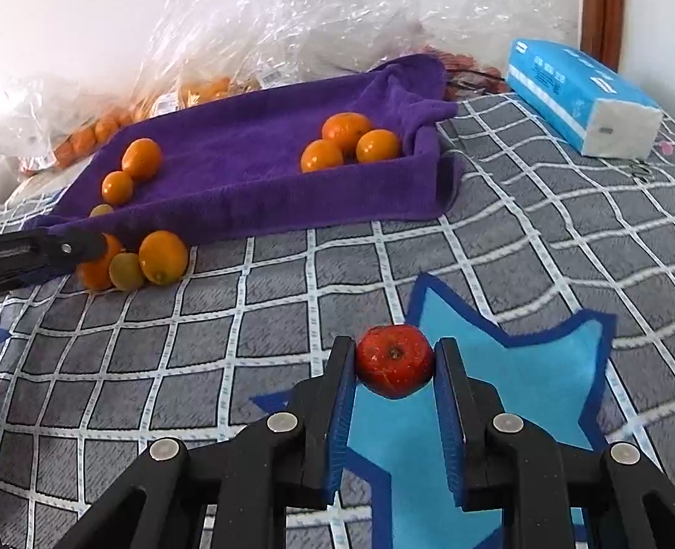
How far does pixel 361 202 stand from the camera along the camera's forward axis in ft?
0.778

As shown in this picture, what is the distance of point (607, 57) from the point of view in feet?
1.417

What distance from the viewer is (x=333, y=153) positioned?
0.268 meters

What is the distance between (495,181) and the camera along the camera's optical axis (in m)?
0.241

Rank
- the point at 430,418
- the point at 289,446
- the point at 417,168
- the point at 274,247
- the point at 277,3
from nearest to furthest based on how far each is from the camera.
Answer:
the point at 289,446, the point at 430,418, the point at 417,168, the point at 274,247, the point at 277,3

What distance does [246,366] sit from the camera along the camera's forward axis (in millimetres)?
180

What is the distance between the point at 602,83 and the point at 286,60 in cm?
32.7

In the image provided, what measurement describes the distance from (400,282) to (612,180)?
178 mm

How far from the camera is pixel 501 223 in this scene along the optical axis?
0.208m

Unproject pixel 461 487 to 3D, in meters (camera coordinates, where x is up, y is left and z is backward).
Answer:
(-0.043, -0.023, -0.067)

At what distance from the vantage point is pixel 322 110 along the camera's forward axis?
380 mm

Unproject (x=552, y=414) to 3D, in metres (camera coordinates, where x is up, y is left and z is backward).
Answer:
(-0.059, -0.085, -0.134)

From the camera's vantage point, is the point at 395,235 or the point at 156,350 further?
the point at 395,235

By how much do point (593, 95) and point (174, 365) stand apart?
0.330 m

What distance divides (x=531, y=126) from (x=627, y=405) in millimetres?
250

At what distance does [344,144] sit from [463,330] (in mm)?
181

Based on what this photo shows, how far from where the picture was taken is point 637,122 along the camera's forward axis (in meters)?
0.228

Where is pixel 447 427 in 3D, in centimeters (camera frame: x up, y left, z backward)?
(-3.6, -2.5, -8.5)

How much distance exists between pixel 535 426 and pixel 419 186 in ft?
0.589

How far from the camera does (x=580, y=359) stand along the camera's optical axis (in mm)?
142

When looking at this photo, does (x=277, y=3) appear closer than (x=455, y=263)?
No

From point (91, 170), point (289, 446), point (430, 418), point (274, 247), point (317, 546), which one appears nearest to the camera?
point (289, 446)

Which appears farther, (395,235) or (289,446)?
(395,235)
